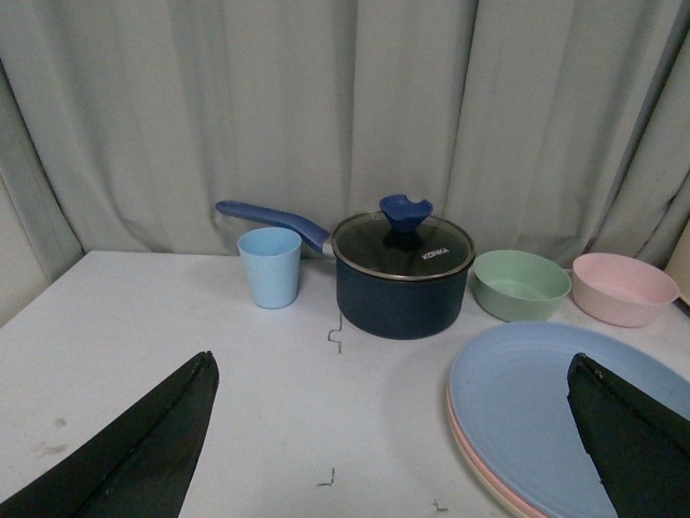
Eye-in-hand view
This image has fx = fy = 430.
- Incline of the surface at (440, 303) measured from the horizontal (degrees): 86°
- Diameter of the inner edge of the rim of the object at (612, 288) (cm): 12 cm
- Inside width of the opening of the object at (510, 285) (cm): 12 cm
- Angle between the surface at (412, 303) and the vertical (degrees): 6°
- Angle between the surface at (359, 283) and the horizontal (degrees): 81°
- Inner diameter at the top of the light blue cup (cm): 7 cm
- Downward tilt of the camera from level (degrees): 30°
